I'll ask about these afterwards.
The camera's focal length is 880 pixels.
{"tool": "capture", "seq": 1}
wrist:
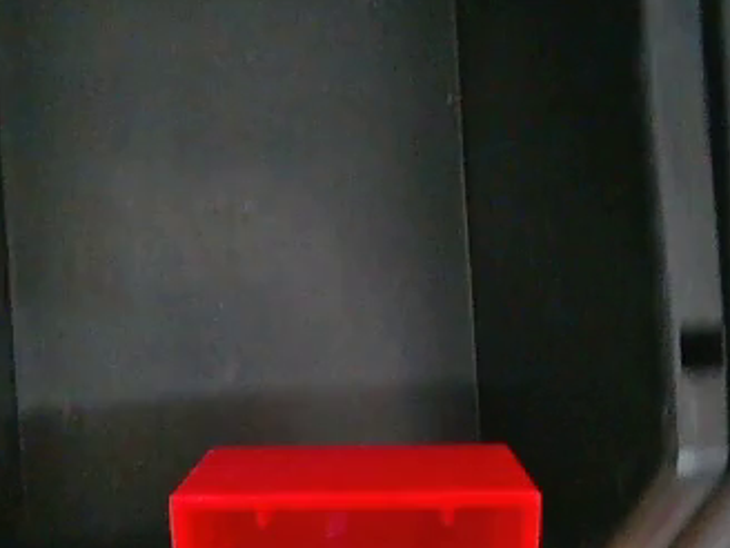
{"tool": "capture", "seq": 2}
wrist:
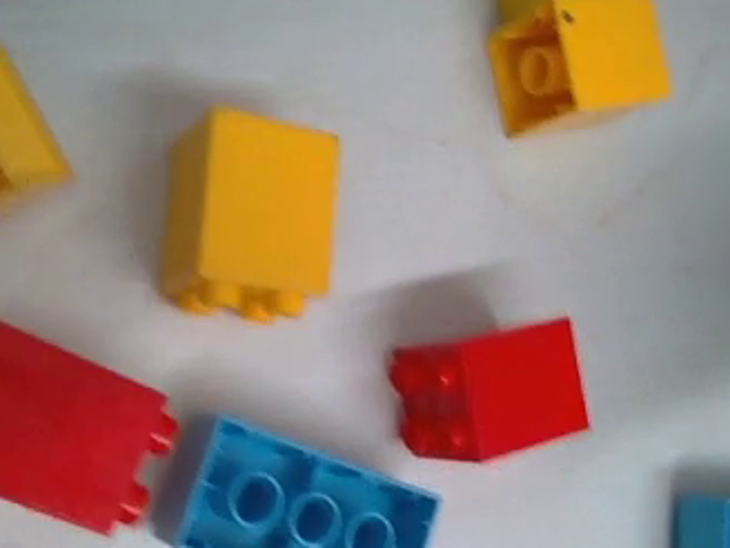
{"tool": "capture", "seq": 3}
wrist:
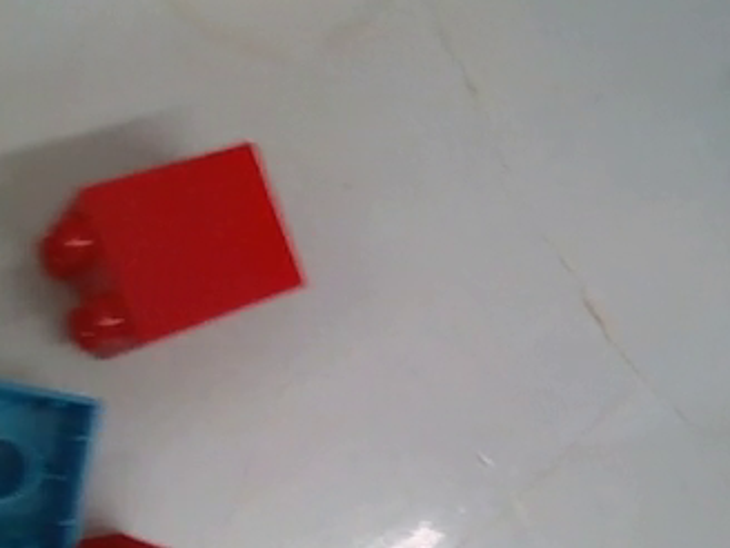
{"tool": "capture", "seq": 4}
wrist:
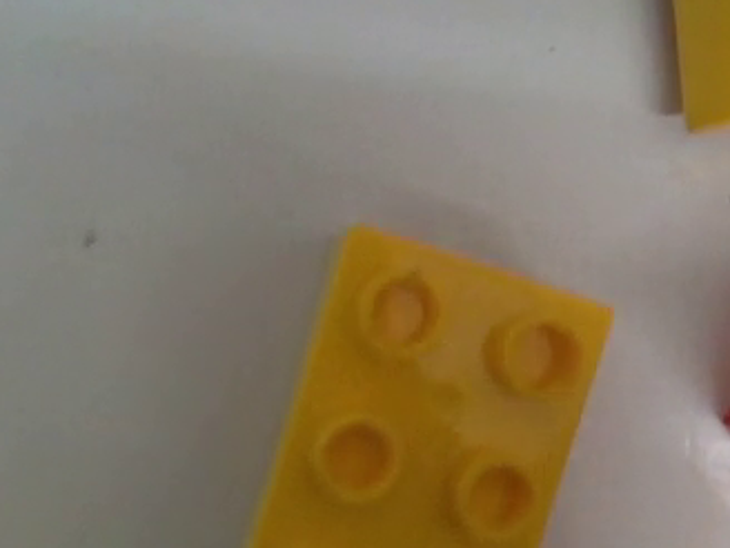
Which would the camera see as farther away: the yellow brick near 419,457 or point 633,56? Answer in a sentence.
Of the pair the yellow brick near 419,457 and point 633,56, the one farther out is point 633,56.

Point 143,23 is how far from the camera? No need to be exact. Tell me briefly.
The camera is separated from point 143,23 by 113 mm.

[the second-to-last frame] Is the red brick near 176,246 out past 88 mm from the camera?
Yes.

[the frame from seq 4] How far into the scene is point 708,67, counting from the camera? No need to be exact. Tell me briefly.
The range from the camera to point 708,67 is 112 mm.

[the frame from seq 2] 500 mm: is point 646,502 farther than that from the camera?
No.

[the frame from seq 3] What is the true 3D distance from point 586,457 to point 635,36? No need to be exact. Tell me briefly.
Going straight from point 586,457 to point 635,36 covers 135 mm.

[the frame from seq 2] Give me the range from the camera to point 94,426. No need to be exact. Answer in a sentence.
Relative to the camera, point 94,426 sits at a depth of 173 mm.

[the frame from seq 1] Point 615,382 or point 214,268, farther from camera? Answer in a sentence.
Looking at point 615,382 and point 214,268, the one further back is point 214,268.

